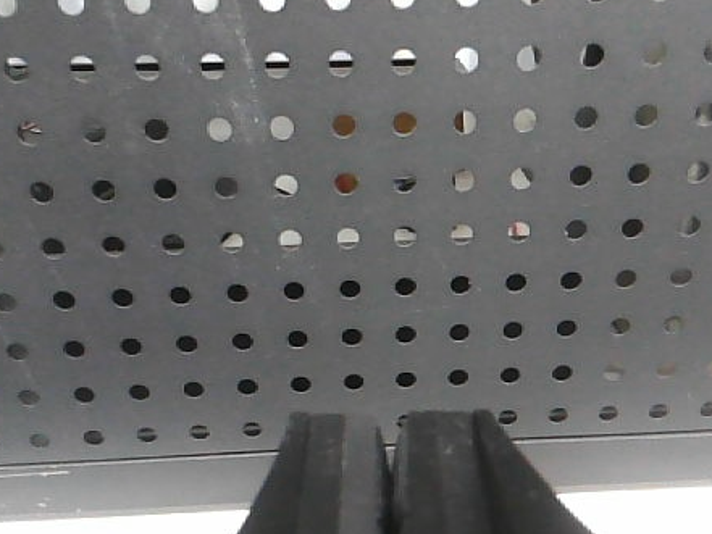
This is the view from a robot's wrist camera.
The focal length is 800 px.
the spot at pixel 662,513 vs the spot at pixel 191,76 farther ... The spot at pixel 662,513.
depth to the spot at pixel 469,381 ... 24 centimeters.
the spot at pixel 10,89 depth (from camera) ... 20 centimeters.
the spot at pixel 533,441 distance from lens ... 25 centimeters.
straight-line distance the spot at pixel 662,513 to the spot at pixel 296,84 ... 17 centimeters.
